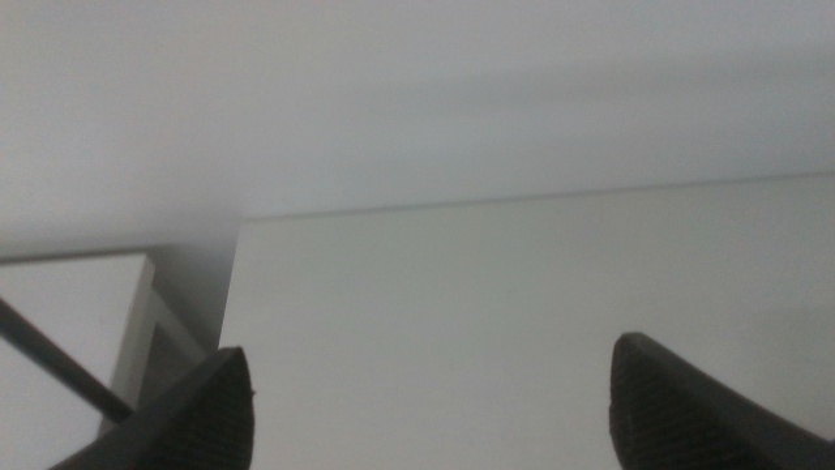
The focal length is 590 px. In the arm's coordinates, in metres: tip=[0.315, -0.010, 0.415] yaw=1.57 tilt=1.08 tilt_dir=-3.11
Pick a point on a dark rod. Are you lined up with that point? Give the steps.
Dark rod: at (54, 359)
Spot straight below the gripper: below the picture
Error right in the picture ~ -0.284 m
Error up in the picture ~ 0.158 m
Picture right, in the arm's axes = (cos(yaw), sin(yaw)) = (cos(1.57), sin(1.57)) = (0.001, 1.000)
Picture up, in the arm's axes = (-sin(yaw), cos(yaw)) = (-1.000, 0.001)
Move = error right * picture right + error up * picture up = -0.284 * (0.001, 1.000) + 0.158 * (-1.000, 0.001) = (-0.158, -0.284) m
Target = tip + move = (0.315, -0.010) + (-0.158, -0.284) = (0.157, -0.294) m
Distance to move = sqrt((-0.158)**2 + (-0.284)**2) = 0.325 m
Lined up (within 0.02 m)? 0.325 >= 0.02, so no
